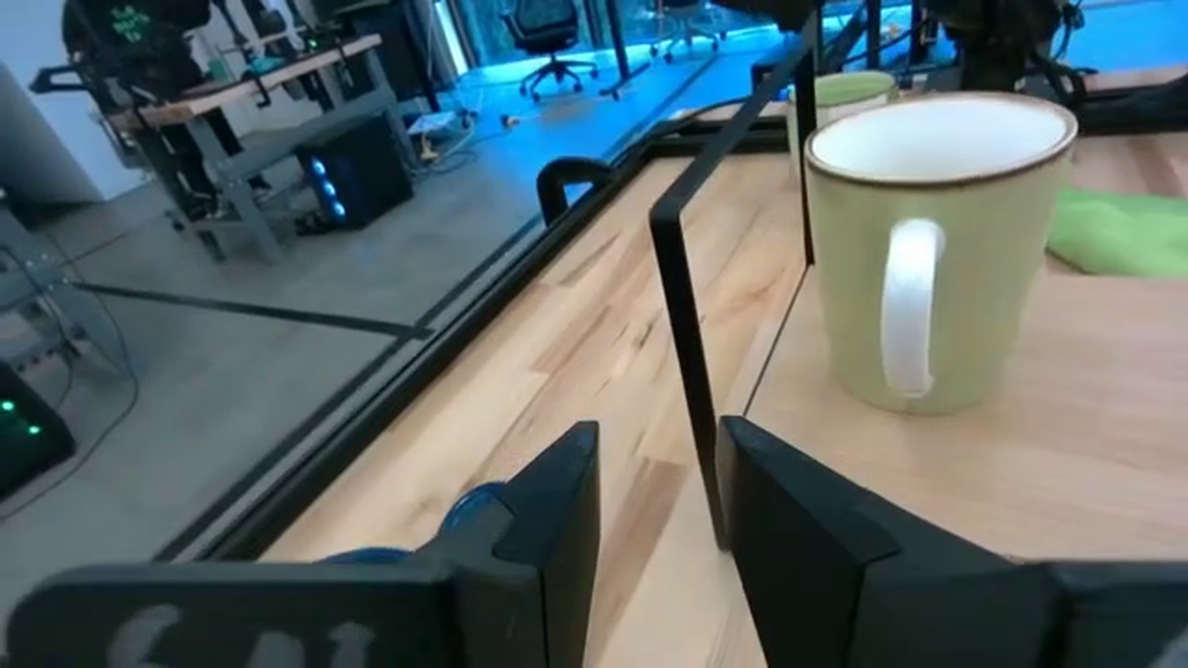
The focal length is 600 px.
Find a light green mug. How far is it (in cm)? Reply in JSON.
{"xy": [958, 223], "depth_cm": 21.1}
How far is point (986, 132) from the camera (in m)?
0.243
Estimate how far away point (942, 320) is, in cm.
23.6
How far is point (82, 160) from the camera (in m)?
4.805
